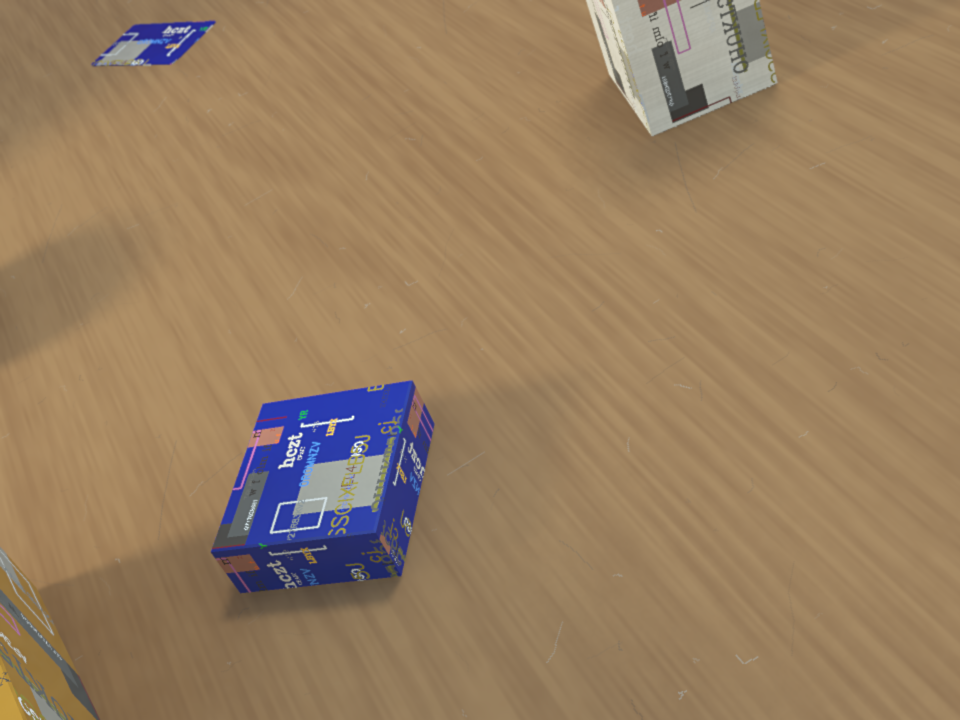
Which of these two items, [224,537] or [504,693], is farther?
[224,537]

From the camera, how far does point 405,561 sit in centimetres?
50.9

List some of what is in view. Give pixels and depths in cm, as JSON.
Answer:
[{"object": "card", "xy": [153, 44], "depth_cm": 96.0}]

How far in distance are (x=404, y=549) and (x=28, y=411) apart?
0.258 m

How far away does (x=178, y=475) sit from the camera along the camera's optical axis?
59.3cm

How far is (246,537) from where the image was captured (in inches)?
19.96

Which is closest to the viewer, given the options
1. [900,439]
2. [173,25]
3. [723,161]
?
[900,439]

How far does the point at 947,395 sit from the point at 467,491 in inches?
7.18

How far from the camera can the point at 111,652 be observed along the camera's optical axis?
0.526 meters

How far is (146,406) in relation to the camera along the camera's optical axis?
0.639 m

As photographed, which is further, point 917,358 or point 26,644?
point 917,358

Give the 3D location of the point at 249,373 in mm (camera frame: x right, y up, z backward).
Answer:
(-109, -6, -631)

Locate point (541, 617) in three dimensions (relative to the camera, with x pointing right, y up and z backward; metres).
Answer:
(0.021, -0.090, -0.468)

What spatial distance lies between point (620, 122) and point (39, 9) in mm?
620

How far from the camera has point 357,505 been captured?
0.499 meters

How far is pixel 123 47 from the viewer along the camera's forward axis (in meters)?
0.974

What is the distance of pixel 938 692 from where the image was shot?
0.398m

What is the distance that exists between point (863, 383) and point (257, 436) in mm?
240
